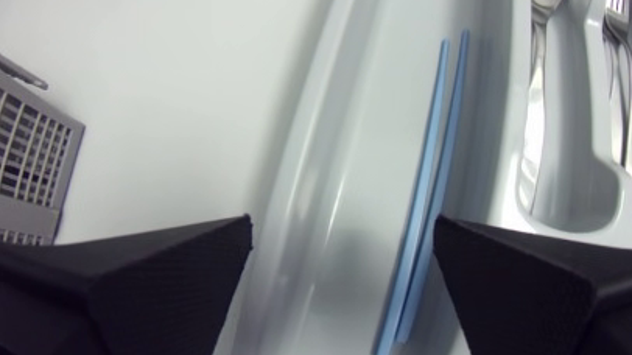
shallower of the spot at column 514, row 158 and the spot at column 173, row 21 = the spot at column 514, row 158
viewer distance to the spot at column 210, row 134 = 0.195 m
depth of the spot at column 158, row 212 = 0.189 m
